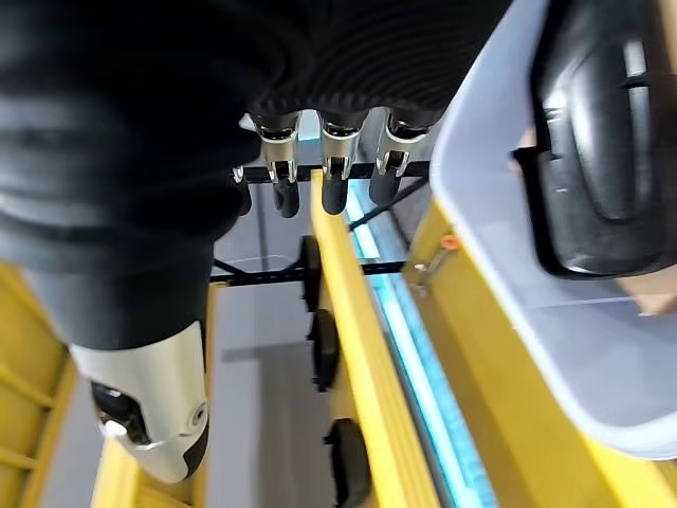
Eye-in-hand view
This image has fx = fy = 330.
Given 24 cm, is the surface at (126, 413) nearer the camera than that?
Yes
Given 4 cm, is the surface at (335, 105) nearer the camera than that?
No
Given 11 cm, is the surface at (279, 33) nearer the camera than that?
Yes
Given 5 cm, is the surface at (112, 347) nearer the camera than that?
No
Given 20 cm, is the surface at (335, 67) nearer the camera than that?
Yes
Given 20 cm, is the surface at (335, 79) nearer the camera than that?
Yes
